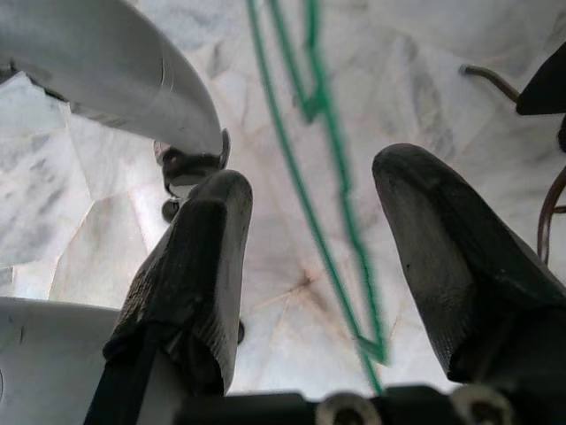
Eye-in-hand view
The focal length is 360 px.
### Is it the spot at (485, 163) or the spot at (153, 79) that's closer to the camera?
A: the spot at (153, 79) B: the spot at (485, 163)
A

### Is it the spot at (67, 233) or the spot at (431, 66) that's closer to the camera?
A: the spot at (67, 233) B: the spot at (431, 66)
A

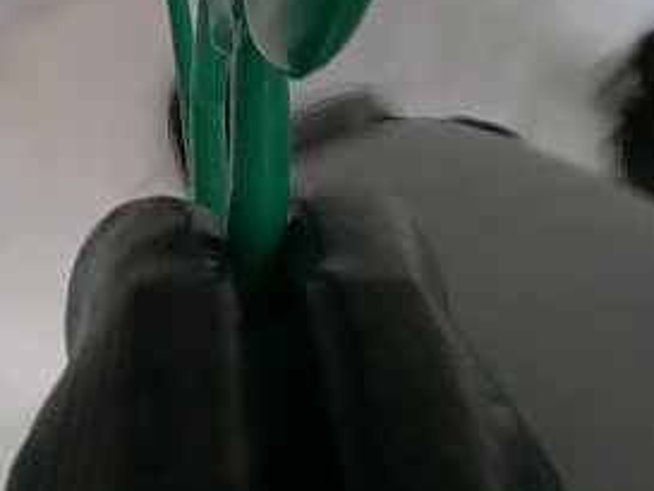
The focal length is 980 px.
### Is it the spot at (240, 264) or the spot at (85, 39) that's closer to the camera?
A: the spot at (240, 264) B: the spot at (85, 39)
A

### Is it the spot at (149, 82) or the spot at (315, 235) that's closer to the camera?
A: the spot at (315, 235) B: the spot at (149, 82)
A

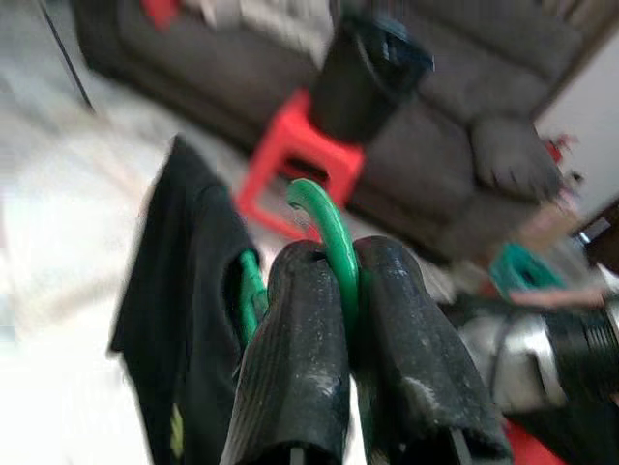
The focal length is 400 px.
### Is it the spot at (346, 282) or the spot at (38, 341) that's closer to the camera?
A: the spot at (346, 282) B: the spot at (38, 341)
A

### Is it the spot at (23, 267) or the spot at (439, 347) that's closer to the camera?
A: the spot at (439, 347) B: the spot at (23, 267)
A

